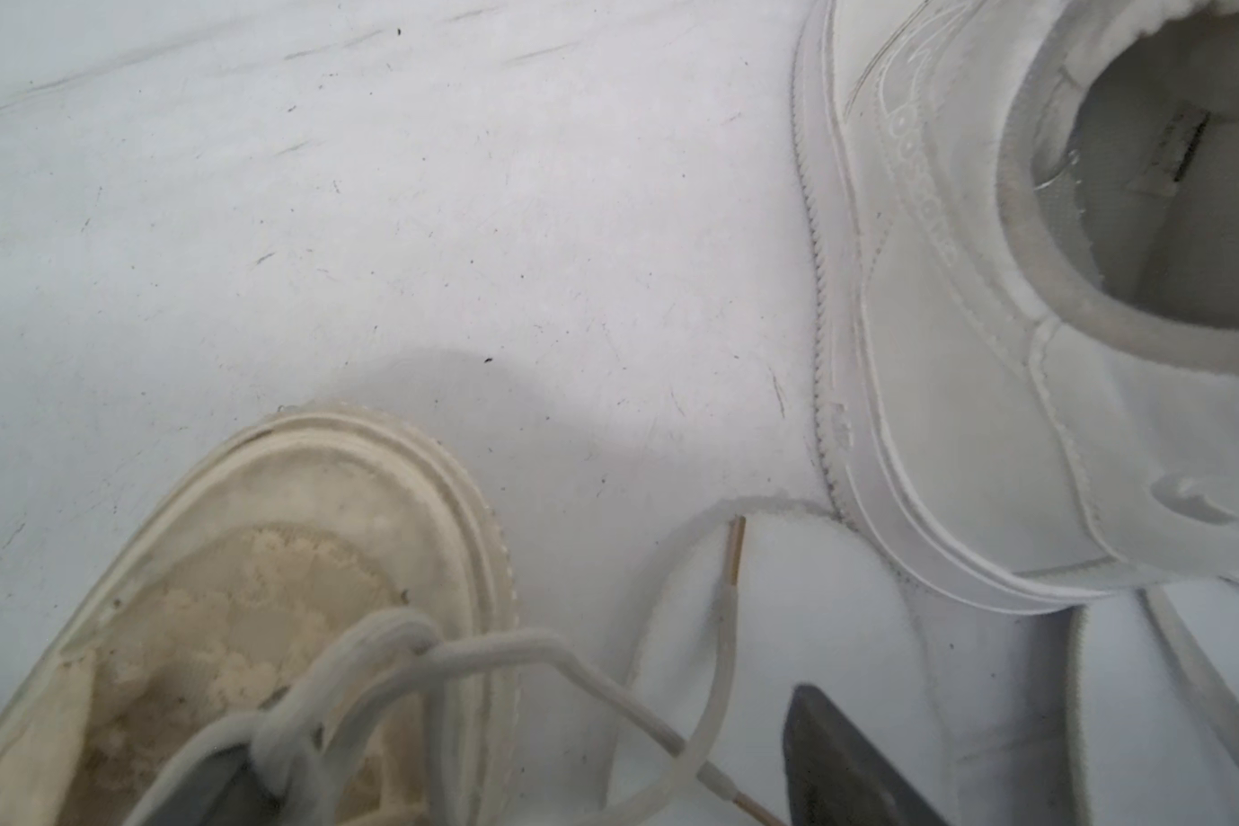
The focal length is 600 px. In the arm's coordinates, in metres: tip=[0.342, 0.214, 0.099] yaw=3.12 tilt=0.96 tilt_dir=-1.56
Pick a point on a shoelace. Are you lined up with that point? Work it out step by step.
Shoelace: pixel (306, 774)
Spot straight below the gripper: (566, 723)
Error right in the image ≈ -0.036 m
Error up in the image ≈ -0.007 m
Image right, in the arm's axes = (cos(yaw), sin(yaw)) = (cos(3.12), sin(3.12)) = (-1.000, 0.022)
Image up, in the arm's axes = (-sin(yaw), cos(yaw)) = (-0.022, -1.000)
Move = error right × image right + error up × image up = -0.036 × (-1.000, 0.022) + (-0.007) × (-0.022, -1.000) = (0.036, 0.006) m
Target = tip + move = (0.342, 0.214) + (0.036, 0.006) = (0.378, 0.220) m
Distance to move = √(0.036² + 0.006²) = 0.036 m
Lined up (within 0.02 m)? 0.036 ≥ 0.02, so no
